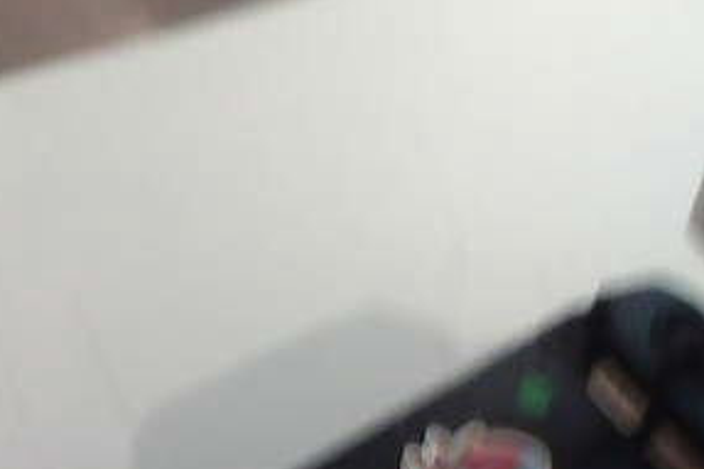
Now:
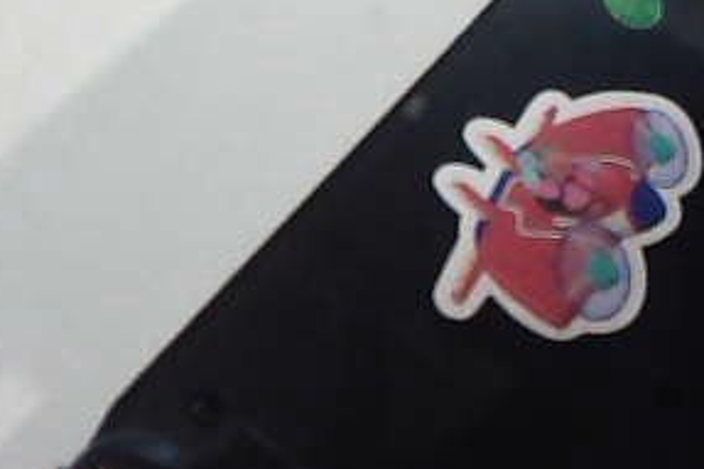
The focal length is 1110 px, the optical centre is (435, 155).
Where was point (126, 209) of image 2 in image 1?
[251, 431]
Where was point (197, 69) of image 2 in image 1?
[309, 370]
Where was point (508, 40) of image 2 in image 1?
[464, 395]
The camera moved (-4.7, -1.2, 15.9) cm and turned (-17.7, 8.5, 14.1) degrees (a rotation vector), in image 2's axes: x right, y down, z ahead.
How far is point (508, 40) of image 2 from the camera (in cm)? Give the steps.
In image 1: (464, 395)
Lens distortion: small
Without the rotation = (464, 395) rotated by (17.7, -8.5, -14.1) degrees = (315, 57)
Shift in x = 315 - 508 = -193 px
Pixels from centre = 315 - 435 = -120 px
Depth = (focal length × move right - pixels from centre × move ahead) / shift = (1110 × (-4.7) - (-120) × 15.9) / (-193) = (-5217 - (-1908)) / (-193) = -3309 / (-193) = 17.1 cm
